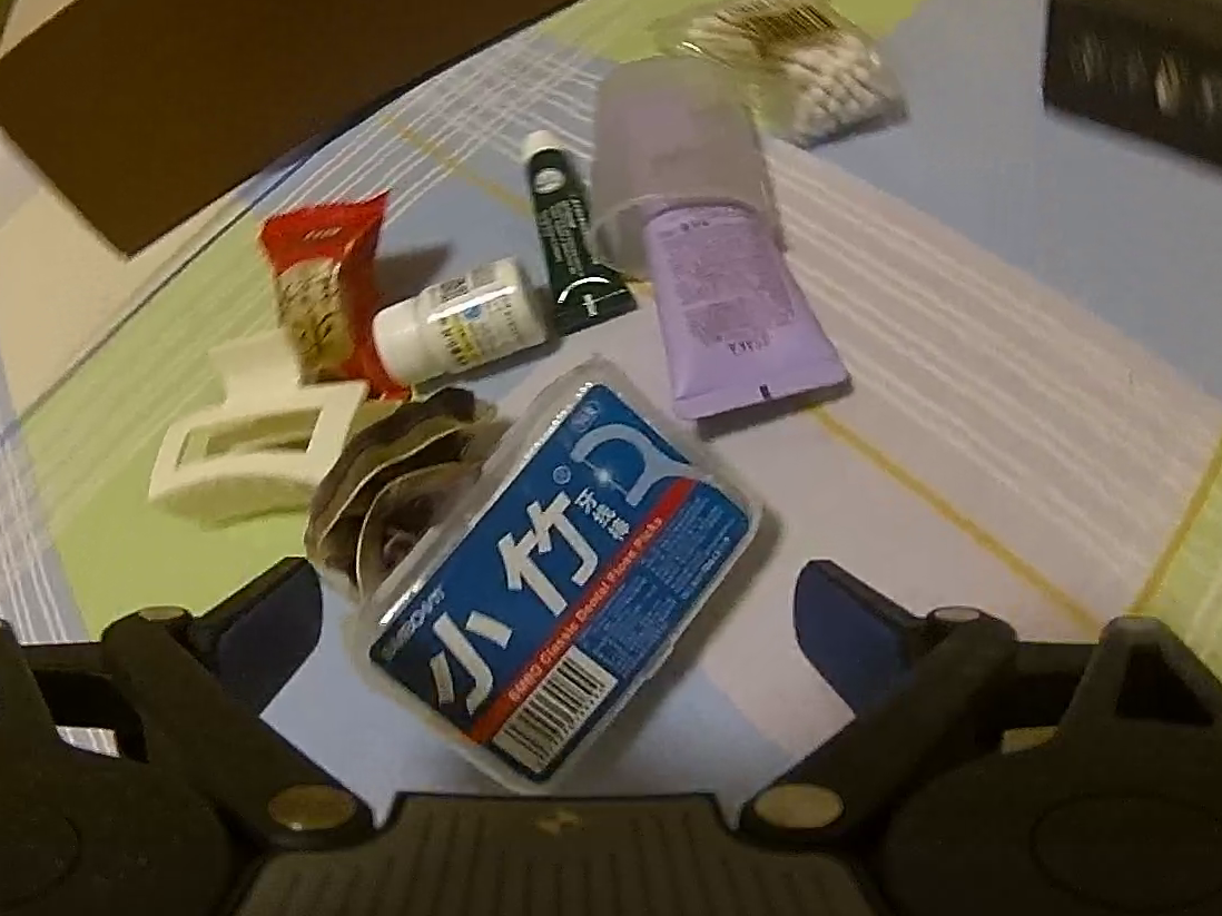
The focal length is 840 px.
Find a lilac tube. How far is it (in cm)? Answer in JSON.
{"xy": [742, 341], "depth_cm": 20.7}
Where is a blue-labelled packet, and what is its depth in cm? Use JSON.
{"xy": [563, 577], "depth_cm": 16.2}
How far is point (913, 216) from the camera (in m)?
0.232
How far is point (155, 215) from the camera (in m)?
0.335
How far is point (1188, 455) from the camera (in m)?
0.166
